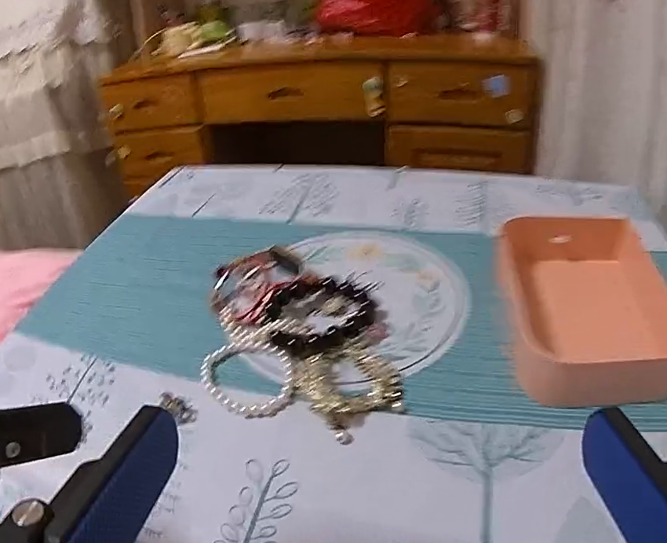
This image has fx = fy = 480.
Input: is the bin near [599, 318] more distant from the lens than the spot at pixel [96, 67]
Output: No.
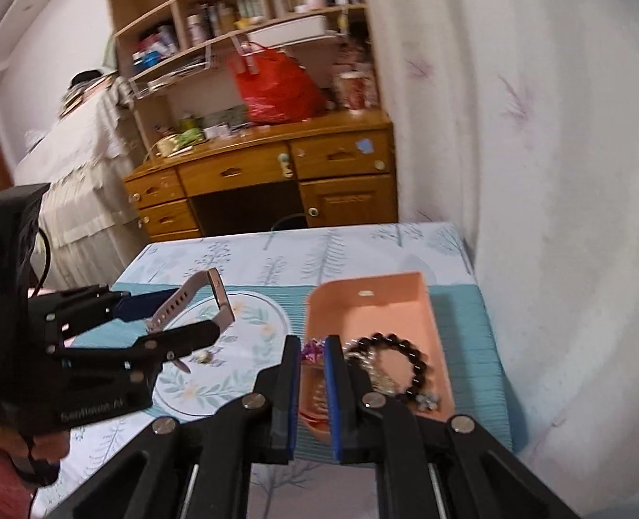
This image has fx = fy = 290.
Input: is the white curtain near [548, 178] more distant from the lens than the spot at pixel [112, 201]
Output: No.
